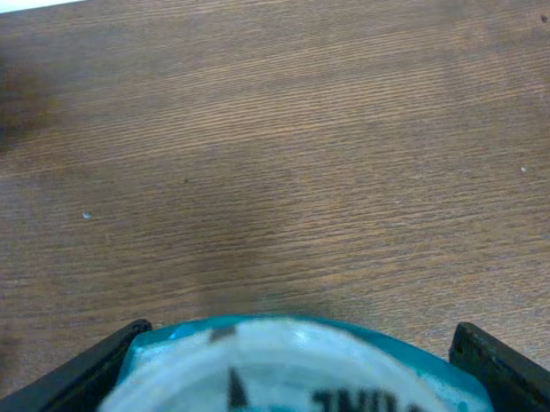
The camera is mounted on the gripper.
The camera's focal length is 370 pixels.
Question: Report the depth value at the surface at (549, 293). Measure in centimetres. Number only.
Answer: 18.3

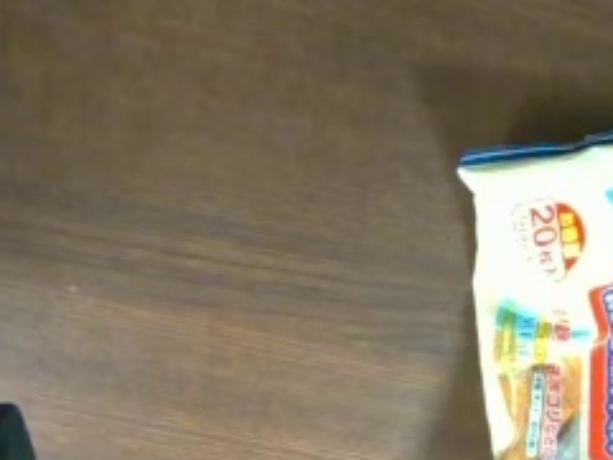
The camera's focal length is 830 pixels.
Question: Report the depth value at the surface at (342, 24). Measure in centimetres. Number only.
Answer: 38.4

